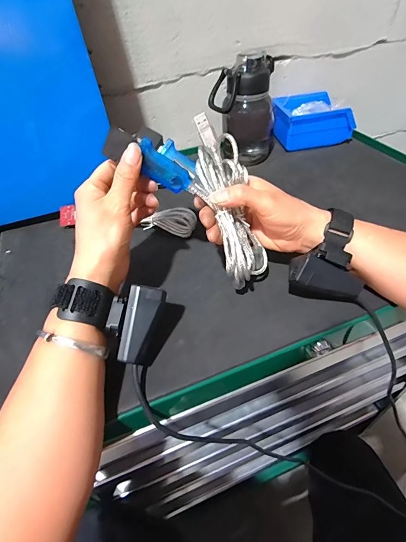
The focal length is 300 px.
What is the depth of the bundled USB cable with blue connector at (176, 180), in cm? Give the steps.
Edges: (112, 127), (259, 276)
Physical size ~ 21.3 cm
Apparent size = sqrt((259 - 112)**2 + (276 - 127)**2) = 209 px
Depth = focal length * physical size / apparent size = 300 * 21.3 / 209 = 30.6 cm
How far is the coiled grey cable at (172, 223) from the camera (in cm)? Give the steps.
Edges: (142, 219), (194, 231)
Physical size ~ 7.6 cm
Apparent size = sqrt((194 - 142)**2 + (231 - 219)**2) = 53 px
Depth = focal length * physical size / apparent size = 300 * 7.6 / 53 = 43.0 cm
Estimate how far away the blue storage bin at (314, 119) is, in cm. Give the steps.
Edges: (273, 121), (355, 121)
Physical size ~ 16.7 cm
Apparent size = 355 - 273 = 82 px
Depth = focal length * physical size / apparent size = 300 * 16.7 / 82 = 61.1 cm
